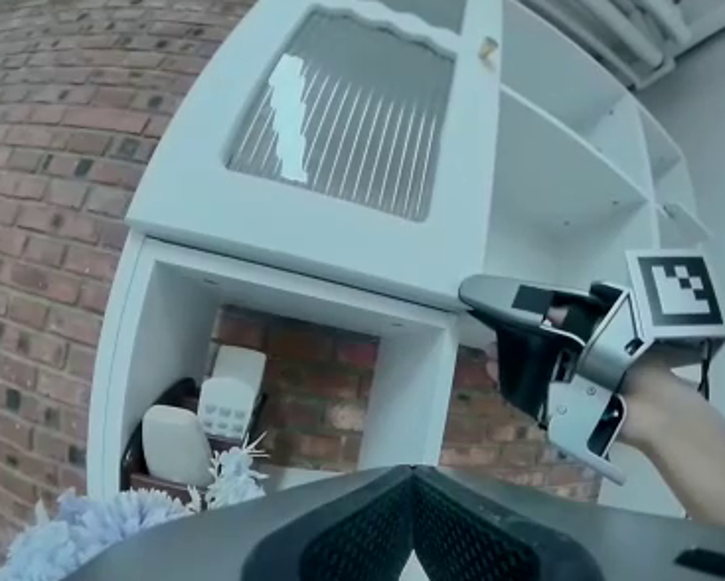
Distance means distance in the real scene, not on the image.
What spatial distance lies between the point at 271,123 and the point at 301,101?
0.04 meters

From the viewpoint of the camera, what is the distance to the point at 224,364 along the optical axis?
0.34 meters

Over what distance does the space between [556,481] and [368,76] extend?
931 millimetres

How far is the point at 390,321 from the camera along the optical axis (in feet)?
0.94

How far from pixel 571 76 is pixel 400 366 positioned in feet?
2.43

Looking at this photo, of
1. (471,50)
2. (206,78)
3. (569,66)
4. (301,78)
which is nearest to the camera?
(206,78)

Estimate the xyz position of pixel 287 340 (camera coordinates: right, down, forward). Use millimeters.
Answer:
(-132, 87, 516)

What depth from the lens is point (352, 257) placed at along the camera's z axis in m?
0.23

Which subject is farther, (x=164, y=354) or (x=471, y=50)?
(x=471, y=50)

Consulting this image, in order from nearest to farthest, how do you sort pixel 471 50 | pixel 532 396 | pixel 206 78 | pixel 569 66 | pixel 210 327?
1. pixel 532 396
2. pixel 206 78
3. pixel 471 50
4. pixel 210 327
5. pixel 569 66

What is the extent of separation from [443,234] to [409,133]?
0.11 m

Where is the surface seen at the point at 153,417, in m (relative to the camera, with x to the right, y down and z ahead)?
(-0.160, 0.091, 0.193)

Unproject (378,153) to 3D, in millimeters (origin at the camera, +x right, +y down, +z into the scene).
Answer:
(12, -125, 262)

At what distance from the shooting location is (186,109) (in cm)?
22.6

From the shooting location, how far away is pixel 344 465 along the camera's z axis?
493 mm

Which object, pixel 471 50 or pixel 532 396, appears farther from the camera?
pixel 471 50

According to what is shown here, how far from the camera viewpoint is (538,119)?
1.189 feet

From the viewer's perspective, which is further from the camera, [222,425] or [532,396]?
[222,425]

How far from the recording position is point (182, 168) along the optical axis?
8.60 inches

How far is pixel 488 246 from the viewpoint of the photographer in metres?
0.57

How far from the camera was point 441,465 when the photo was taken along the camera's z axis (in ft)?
1.76

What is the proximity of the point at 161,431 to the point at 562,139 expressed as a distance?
1.960ft

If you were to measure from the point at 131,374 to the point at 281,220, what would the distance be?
168mm
